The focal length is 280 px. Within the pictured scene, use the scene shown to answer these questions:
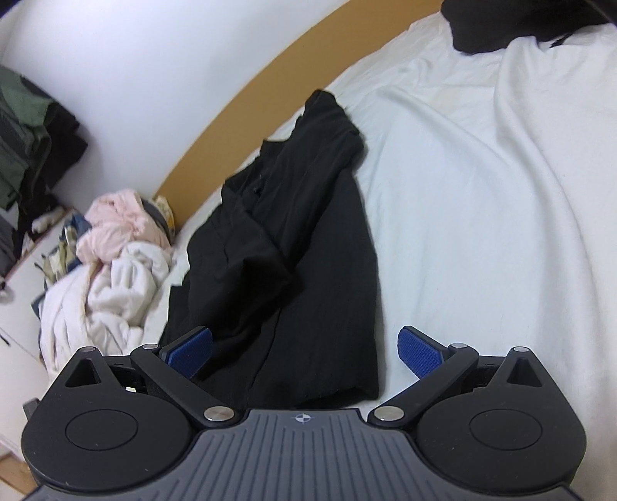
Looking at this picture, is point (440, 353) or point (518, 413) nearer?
point (518, 413)

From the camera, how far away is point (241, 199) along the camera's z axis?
433 millimetres

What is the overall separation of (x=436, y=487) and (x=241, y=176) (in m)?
0.689

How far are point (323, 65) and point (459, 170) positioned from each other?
89.1 centimetres

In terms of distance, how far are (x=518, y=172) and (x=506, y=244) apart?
0.184ft

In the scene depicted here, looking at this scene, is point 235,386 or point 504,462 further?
point 235,386

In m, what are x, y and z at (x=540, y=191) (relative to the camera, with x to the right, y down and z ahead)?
(0.134, -0.042, 0.121)

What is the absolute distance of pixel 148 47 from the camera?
0.760 m

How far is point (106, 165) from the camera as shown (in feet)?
3.653

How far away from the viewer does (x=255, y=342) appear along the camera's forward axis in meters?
0.245

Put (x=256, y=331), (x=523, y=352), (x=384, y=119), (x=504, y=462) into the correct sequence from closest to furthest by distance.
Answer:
(x=504, y=462)
(x=523, y=352)
(x=256, y=331)
(x=384, y=119)

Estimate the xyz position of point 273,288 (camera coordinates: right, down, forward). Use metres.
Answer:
(-0.028, 0.020, 0.256)

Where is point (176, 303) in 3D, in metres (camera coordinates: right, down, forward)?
(-0.194, 0.058, 0.406)

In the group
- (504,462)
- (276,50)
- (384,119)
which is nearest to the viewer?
(504,462)

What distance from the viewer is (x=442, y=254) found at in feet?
0.534

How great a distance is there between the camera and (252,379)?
0.215 metres

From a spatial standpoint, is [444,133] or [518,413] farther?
[444,133]

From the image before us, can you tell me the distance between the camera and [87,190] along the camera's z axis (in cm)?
120.4

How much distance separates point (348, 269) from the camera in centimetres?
21.3

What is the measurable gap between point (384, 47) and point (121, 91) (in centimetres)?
104.3

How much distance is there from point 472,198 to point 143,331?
750 millimetres

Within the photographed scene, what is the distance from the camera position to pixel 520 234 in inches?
4.88

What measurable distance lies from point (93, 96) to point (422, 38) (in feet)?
4.266
